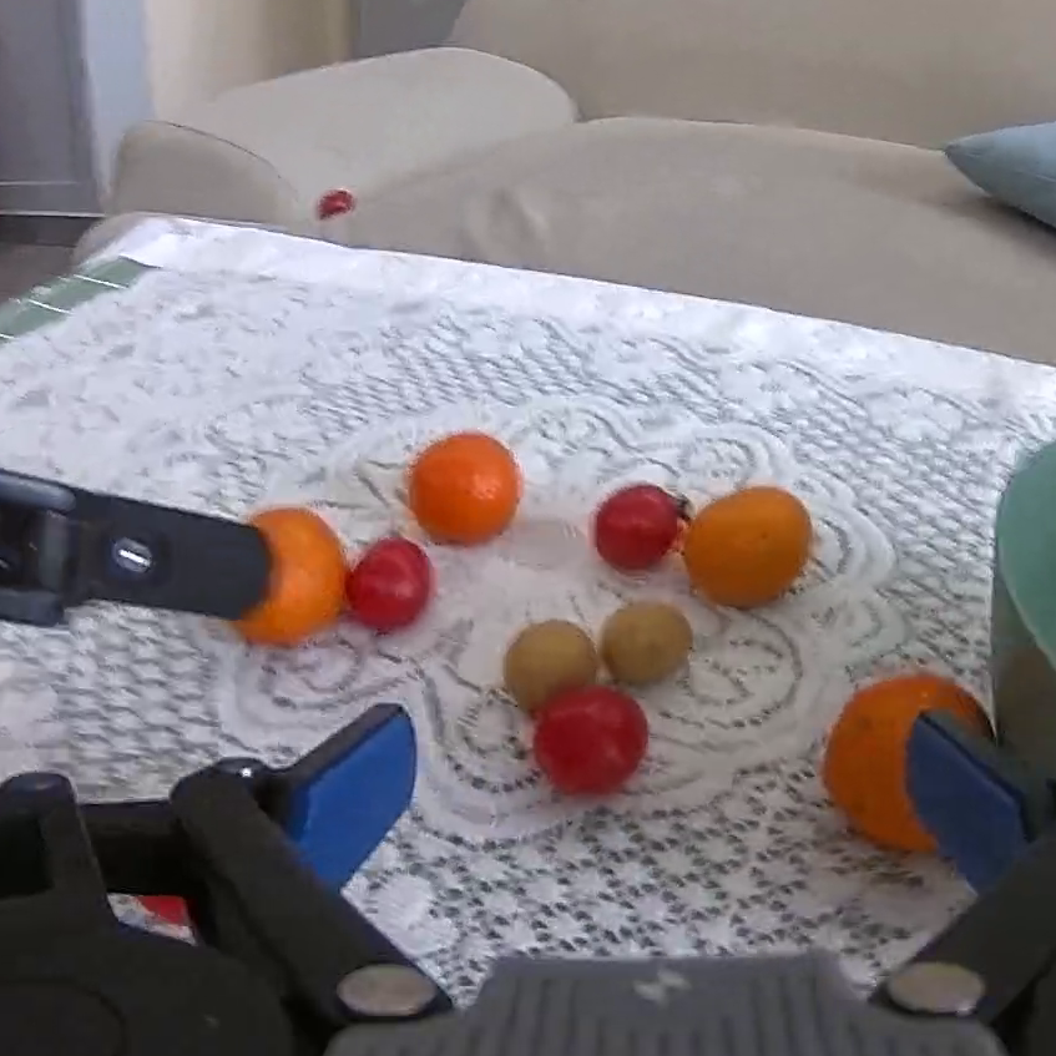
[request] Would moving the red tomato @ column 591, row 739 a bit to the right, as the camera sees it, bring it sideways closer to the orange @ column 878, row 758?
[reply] yes
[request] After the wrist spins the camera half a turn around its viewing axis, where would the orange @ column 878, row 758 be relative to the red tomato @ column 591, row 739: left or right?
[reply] left
